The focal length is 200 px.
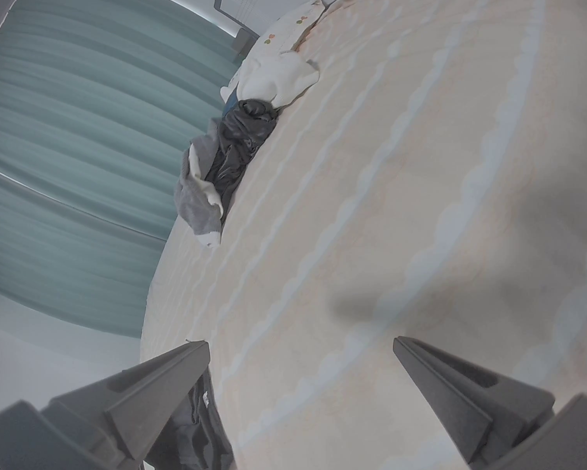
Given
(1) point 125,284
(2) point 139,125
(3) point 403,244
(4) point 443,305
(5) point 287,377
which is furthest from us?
(1) point 125,284

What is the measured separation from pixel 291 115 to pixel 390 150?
9.58 inches

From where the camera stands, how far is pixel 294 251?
0.190 m

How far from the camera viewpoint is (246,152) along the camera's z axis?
1.292 feet

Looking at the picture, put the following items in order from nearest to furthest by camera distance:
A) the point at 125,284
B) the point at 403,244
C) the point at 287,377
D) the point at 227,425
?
the point at 403,244
the point at 287,377
the point at 227,425
the point at 125,284

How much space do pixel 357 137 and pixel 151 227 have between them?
1873 millimetres

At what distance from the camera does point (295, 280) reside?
175 millimetres

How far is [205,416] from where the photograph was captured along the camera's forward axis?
194 mm

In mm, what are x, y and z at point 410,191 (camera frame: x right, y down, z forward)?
(76, -29, 119)

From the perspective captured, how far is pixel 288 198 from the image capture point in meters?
0.232

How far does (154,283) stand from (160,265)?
0.516 feet

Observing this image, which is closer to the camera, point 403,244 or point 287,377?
point 403,244

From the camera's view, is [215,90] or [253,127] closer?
[253,127]

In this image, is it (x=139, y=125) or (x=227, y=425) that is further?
(x=139, y=125)

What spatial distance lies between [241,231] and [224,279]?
3.04 inches

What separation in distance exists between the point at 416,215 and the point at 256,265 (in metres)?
0.178

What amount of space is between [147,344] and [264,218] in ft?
3.517

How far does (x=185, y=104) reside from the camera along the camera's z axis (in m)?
1.191

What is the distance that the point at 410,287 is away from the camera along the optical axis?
10.0 centimetres

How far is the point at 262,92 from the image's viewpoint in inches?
12.73

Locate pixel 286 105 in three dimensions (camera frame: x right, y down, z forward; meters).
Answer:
(-0.015, -0.259, 0.365)

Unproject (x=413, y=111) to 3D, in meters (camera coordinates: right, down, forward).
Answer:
(0.096, -0.100, 0.133)

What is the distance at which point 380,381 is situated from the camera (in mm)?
90
